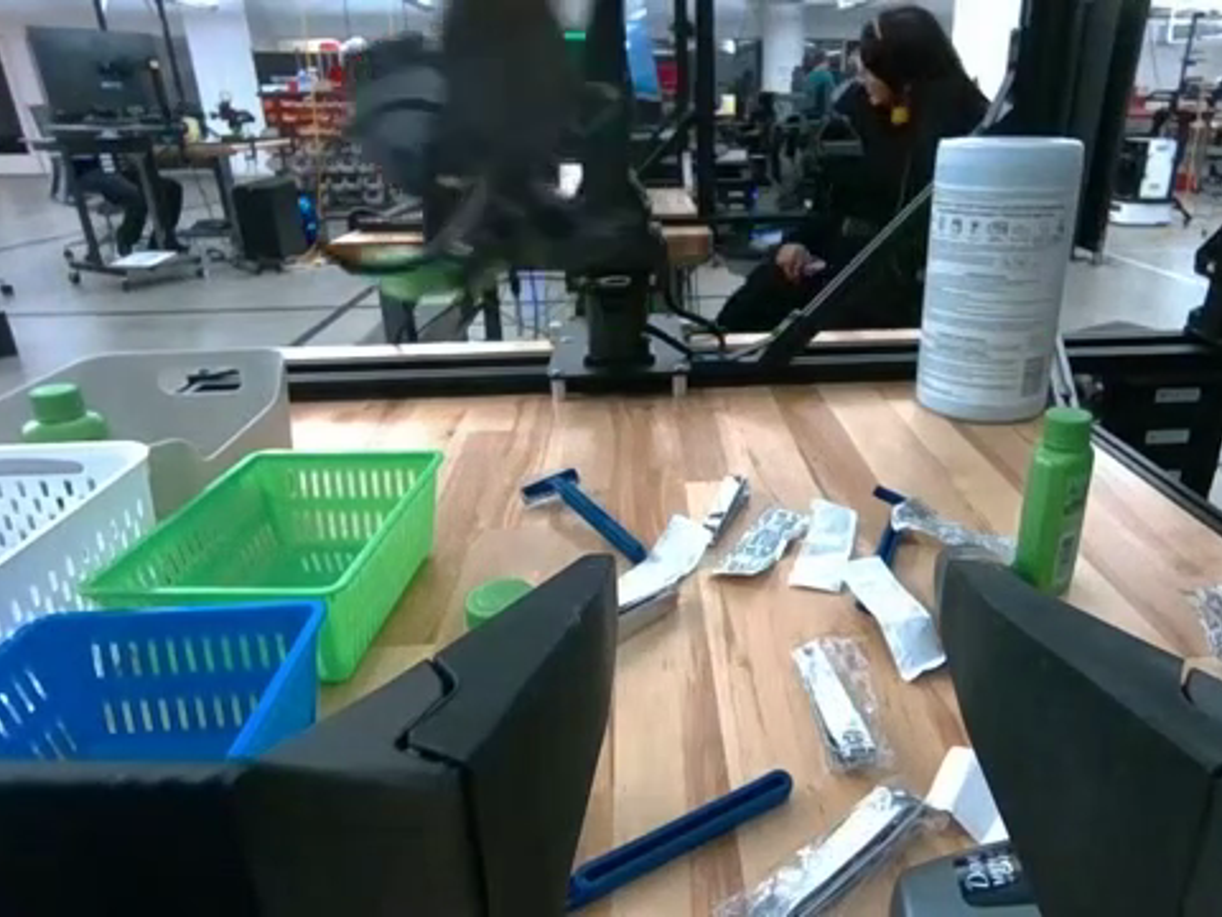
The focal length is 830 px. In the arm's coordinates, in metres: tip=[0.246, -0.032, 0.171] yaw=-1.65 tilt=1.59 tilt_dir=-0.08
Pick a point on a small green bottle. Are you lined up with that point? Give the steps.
Small green bottle: at (1060, 467)
Going straight down, the gripper lands: below the image
Offset right in the image ≈ 0.156 m
Offset up in the image ≈ 0.282 m
Image right, in the arm's axes = (cos(yaw), sin(yaw)) = (cos(-1.65), sin(-1.65)) = (-0.079, -0.997)
Image up, in the arm's axes = (-sin(yaw), cos(yaw)) = (0.997, -0.079)
Move = offset right · image right + offset up · image up = 0.156 · (-0.079, -0.997) + 0.282 · (0.997, -0.079) = (0.269, -0.178) m
New position = tip + move = (0.246, -0.032) + (0.269, -0.178) = (0.515, -0.210) m
Length of the move = √(0.269² + (-0.178)²) = 0.323 m
Lined up (within 0.02 m)? 0.323 ≥ 0.02, so no
